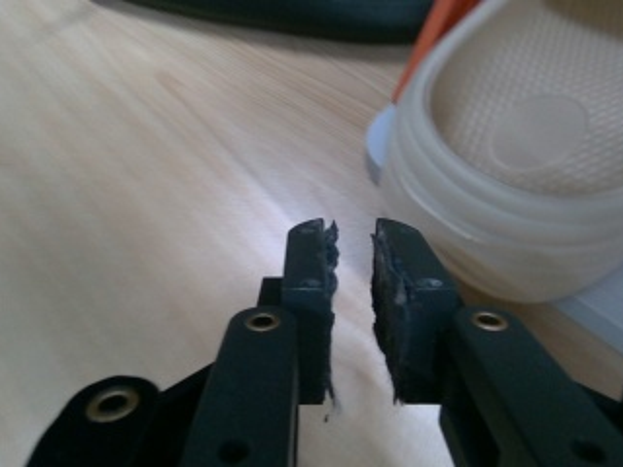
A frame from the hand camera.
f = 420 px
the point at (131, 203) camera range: 7.5 in
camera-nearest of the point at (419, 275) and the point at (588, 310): The point at (419, 275)
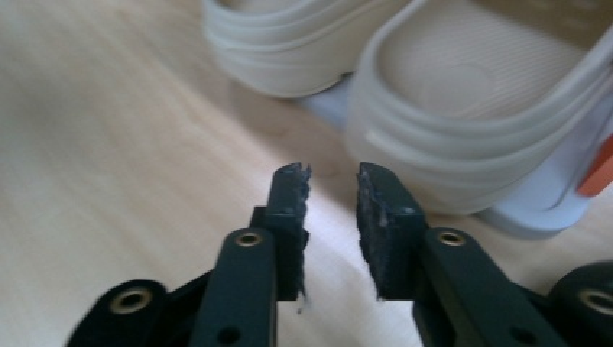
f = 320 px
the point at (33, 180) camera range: 7.5 in
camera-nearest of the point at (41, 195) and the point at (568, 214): The point at (568, 214)
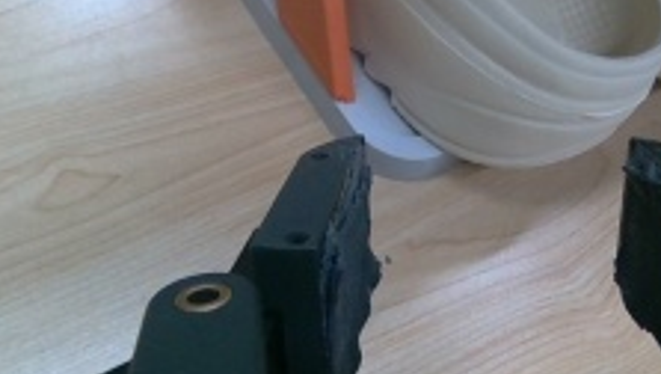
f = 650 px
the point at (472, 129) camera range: 7.5 in
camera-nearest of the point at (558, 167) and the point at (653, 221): The point at (653, 221)
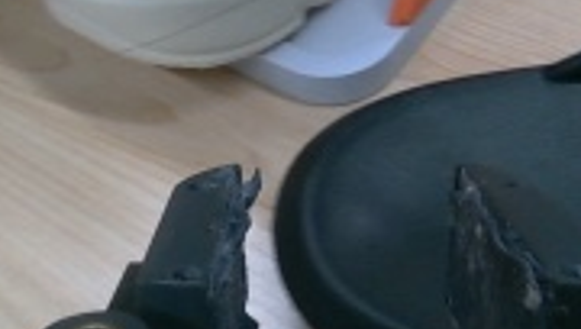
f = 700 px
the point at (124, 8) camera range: 7.4 in
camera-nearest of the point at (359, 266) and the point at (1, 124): The point at (359, 266)
